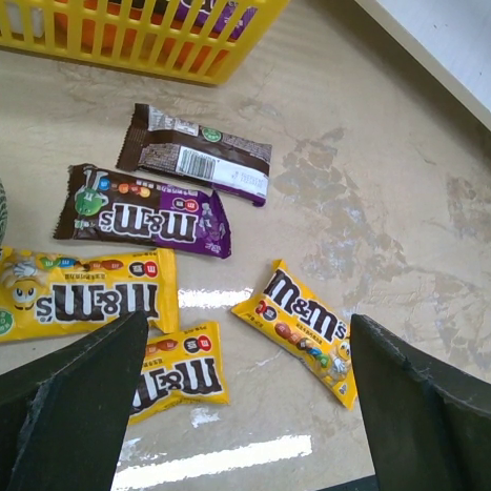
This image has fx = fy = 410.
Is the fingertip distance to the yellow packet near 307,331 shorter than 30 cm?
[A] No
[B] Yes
B
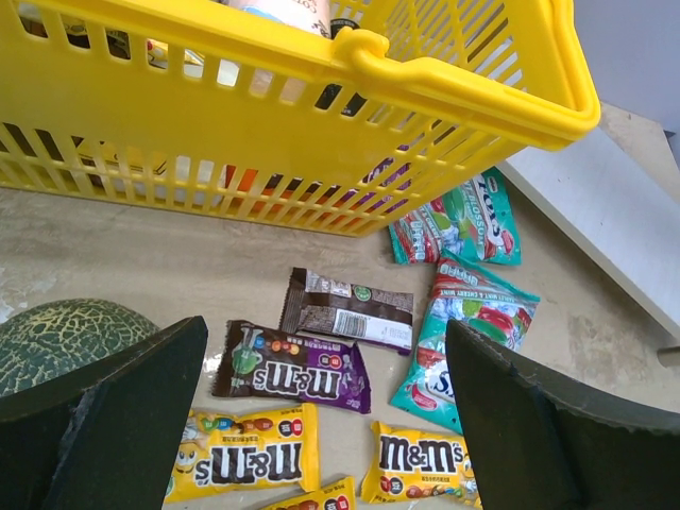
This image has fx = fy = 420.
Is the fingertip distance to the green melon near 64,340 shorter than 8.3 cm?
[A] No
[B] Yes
A
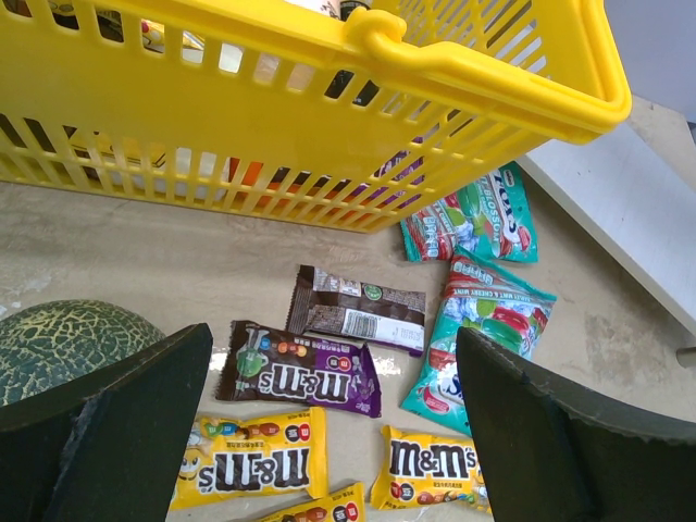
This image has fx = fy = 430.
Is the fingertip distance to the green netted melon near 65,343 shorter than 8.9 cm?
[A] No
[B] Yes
A
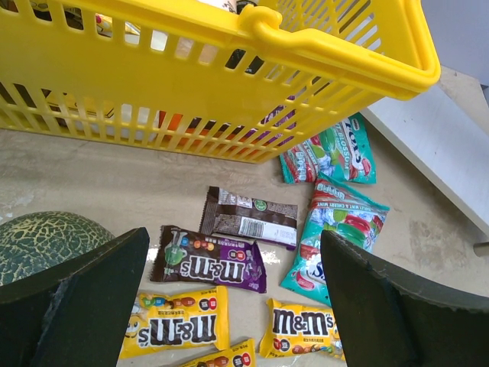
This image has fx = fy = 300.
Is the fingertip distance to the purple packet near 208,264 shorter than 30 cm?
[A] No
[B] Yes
B
